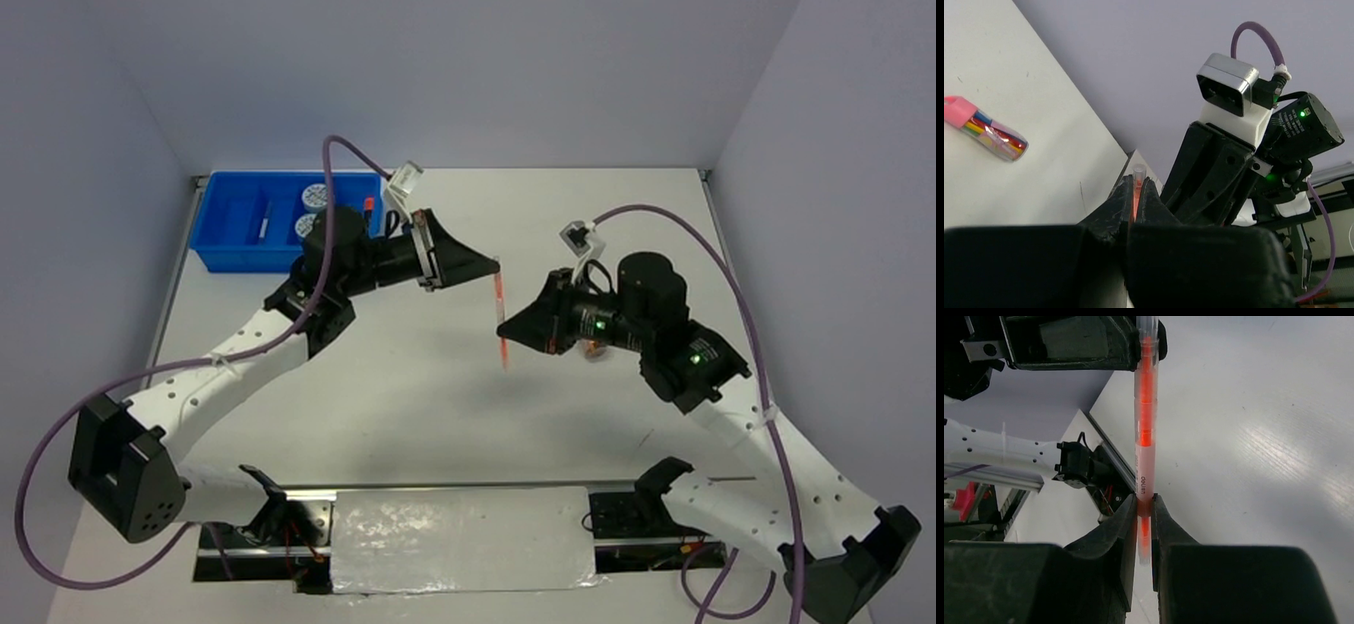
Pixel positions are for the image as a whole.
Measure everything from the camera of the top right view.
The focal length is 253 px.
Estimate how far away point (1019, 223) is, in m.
0.420
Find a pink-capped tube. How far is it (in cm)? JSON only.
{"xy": [985, 128], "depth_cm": 38.8}
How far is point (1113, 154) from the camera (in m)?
0.715
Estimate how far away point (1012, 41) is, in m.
0.547
